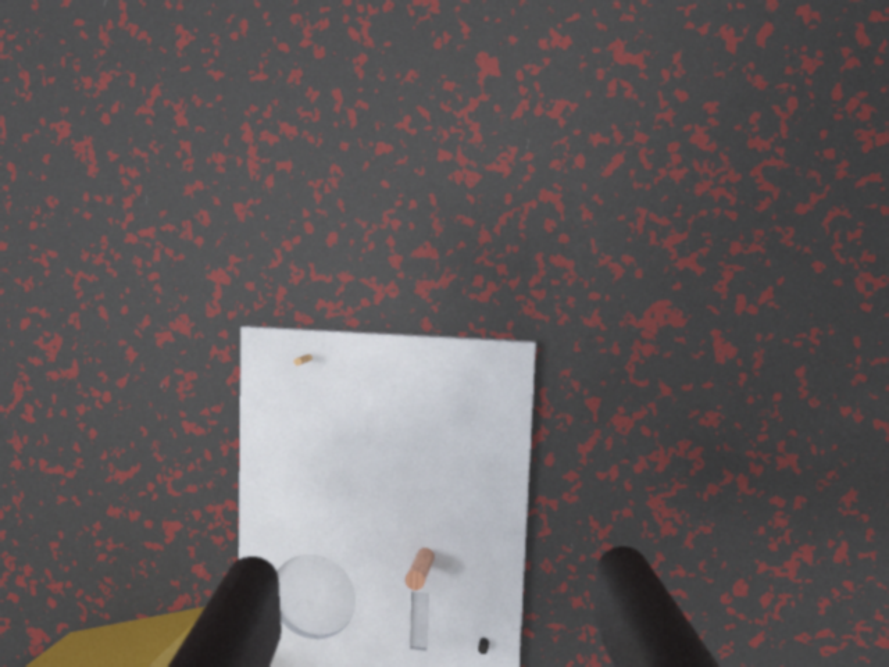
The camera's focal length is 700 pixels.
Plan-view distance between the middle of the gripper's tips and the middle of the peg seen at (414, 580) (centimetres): 8.4 centimeters
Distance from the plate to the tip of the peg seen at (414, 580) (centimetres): 2.8 centimeters
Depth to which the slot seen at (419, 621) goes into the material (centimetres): 0.3 centimeters
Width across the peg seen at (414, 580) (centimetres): 1.0 centimeters
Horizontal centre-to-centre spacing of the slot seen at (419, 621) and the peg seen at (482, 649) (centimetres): 3.5 centimeters
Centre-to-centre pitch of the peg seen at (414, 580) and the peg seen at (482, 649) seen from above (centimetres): 5.3 centimeters
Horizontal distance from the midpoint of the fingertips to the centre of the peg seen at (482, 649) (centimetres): 11.8 centimeters
